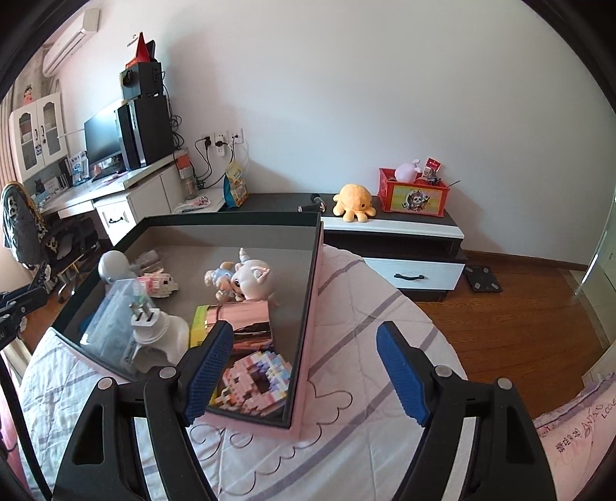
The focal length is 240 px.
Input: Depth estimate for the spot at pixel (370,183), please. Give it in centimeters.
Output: 121.0 cm, roughly.
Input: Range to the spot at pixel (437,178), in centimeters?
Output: The spot at pixel (437,178) sits about 104.4 cm away.
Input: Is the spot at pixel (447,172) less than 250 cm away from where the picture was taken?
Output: yes
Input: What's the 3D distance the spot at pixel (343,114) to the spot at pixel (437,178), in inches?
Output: Roughly 22.9 in in a straight line.
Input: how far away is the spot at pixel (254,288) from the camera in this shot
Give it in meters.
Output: Around 0.201 m.
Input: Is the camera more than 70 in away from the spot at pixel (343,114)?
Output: no
